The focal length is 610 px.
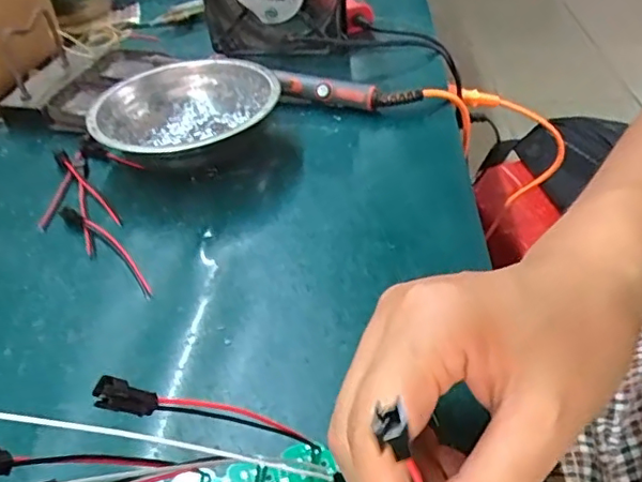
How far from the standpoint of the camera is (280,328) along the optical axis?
1.006ft

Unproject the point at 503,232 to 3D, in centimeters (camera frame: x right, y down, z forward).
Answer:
(20.7, -0.9, 69.0)

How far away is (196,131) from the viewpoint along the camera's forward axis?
1.395ft

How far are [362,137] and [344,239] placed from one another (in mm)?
114

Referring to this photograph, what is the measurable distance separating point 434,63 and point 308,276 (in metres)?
0.284

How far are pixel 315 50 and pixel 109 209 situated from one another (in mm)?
243

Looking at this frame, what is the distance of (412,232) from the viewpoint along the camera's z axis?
0.358 meters

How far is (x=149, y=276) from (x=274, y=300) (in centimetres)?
7.3

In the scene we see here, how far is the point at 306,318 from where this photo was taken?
311 mm

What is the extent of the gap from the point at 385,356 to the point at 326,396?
93 mm

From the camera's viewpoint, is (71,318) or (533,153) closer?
(71,318)

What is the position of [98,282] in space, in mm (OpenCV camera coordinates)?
(-125, 23, 341)

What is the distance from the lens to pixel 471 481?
184 millimetres

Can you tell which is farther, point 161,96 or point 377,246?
point 161,96

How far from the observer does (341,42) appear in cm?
52.7

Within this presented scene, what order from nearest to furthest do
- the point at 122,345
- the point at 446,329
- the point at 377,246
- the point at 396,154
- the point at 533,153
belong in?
1. the point at 446,329
2. the point at 122,345
3. the point at 377,246
4. the point at 396,154
5. the point at 533,153

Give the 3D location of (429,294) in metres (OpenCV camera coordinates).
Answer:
(0.034, 0.017, 0.192)

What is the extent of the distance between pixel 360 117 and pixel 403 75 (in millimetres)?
94

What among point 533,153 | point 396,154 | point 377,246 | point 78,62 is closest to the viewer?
point 377,246

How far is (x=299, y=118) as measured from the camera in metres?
0.462

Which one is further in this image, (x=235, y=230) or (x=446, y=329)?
(x=235, y=230)

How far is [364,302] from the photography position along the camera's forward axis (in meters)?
0.322

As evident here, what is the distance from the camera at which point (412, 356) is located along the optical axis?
185mm
